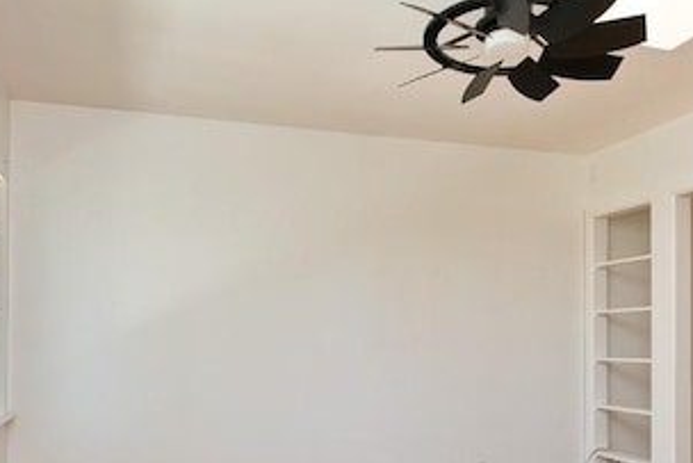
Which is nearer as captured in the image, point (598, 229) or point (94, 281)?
point (94, 281)

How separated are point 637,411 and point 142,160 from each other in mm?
3726

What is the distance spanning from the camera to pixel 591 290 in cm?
506

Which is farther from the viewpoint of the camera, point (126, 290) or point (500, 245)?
point (500, 245)

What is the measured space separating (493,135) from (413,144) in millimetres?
573

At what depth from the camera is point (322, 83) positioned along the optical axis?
12.8ft

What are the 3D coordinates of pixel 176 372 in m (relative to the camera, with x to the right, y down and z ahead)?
(-1.04, 0.90, 4.23)

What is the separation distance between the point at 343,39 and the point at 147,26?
0.88 meters

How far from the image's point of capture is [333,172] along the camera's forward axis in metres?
4.75

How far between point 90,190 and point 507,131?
2.70 metres

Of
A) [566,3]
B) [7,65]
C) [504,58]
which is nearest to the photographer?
[566,3]

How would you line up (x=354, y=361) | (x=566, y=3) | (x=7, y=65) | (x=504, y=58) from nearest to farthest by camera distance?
(x=566, y=3)
(x=504, y=58)
(x=7, y=65)
(x=354, y=361)

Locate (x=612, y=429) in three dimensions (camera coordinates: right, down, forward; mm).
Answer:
(2135, 1587, 4987)

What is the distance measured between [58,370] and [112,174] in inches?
48.0

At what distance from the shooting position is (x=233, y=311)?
440 cm

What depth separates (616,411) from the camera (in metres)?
4.98

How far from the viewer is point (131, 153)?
440 cm

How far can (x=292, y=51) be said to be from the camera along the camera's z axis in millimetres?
3497

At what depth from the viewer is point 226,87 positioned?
158 inches

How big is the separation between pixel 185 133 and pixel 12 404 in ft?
6.30

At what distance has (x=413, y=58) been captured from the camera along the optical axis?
3.53 metres

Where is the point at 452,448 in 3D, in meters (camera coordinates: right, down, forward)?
(0.78, 1.59, 4.65)

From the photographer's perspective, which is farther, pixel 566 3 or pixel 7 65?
pixel 7 65
